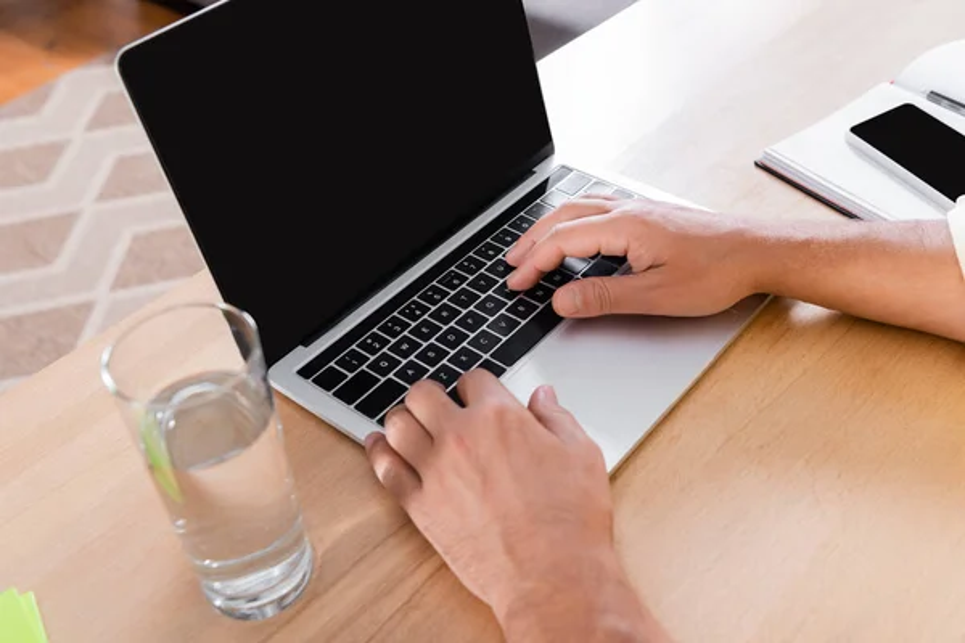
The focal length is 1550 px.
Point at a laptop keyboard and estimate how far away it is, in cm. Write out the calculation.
Pixel: (459, 312)
Edge pixels: (336, 396), (632, 193)
Span in pixels = √((632 − 336)² + (396 − 193)²) = 359 px
Physical span ≈ 21.0 cm
Distance from the camera = focal length × physical span ÷ span in pixels = 1550 × 21.0 ÷ 359 = 90.7 cm
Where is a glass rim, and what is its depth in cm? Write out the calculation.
Pixel: (153, 317)
Edge pixels: (100, 367), (256, 325)
Span in pixels = √((256 − 100)² + (367 − 325)²) = 162 px
Physical span ≈ 7.6 cm
Distance from the camera = focal length × physical span ÷ span in pixels = 1550 × 7.6 ÷ 162 = 72.7 cm
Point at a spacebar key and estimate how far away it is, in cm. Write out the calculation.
Pixel: (526, 336)
Edge pixels: (496, 360), (555, 312)
Span in pixels = √((555 − 496)² + (360 − 312)²) = 76 px
Physical span ≈ 4.5 cm
Distance from the camera = focal length × physical span ÷ span in pixels = 1550 × 4.5 ÷ 76 = 91.8 cm
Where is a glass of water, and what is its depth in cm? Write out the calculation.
Pixel: (214, 452)
Edge pixels: (163, 311), (272, 613)
Span in pixels = √((272 − 163)² + (613 − 311)²) = 321 px
Physical span ≈ 15.5 cm
Distance from the camera = focal length × physical span ÷ span in pixels = 1550 × 15.5 ÷ 321 = 74.8 cm
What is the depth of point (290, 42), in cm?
86.4
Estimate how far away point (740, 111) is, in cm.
110.4
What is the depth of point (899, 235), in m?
0.929
